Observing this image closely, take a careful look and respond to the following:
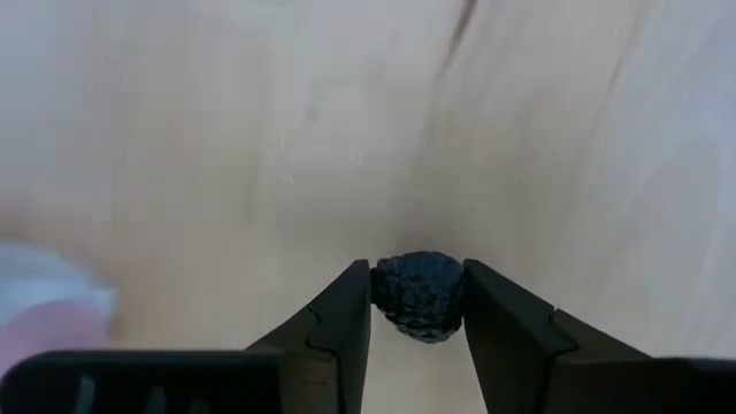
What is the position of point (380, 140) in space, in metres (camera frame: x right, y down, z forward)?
(0.003, -0.020, 0.109)

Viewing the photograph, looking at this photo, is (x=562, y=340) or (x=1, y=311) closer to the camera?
(x=562, y=340)

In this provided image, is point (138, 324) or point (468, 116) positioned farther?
point (138, 324)

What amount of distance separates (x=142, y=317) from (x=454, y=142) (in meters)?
0.12

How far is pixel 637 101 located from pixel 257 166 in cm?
11.0

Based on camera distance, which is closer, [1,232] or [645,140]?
[645,140]

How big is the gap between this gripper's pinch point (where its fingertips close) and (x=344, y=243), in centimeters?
2.1

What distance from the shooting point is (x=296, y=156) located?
11.2 centimetres

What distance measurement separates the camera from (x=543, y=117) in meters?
0.10

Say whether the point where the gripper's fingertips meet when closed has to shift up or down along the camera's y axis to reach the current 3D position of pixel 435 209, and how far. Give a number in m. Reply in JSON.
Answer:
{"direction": "up", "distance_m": 0.019}

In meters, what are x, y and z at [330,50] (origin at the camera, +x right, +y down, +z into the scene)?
(-0.012, -0.045, 0.105)

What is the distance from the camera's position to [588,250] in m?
0.11

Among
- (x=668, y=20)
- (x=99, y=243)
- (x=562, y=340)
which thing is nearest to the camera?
(x=562, y=340)

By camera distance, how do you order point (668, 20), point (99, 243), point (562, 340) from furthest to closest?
point (99, 243), point (668, 20), point (562, 340)

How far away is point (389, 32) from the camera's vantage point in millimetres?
103

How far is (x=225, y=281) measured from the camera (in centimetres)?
12.1

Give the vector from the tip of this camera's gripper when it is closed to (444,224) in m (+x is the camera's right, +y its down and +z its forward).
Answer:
(0.012, -0.015, 0.003)

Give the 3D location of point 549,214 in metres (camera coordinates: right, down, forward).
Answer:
(0.052, 0.001, 0.109)

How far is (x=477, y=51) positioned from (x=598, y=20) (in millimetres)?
32

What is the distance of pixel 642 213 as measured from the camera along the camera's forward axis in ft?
0.35

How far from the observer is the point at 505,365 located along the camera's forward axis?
0.06 meters

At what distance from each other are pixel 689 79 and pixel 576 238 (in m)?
0.05

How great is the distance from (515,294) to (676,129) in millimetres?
71

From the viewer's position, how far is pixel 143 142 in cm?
11.4

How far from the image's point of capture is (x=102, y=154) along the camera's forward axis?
116mm

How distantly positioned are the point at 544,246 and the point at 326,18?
0.09 metres

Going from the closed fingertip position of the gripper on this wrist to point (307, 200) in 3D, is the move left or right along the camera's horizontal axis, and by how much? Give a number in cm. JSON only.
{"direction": "left", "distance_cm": 3.0}
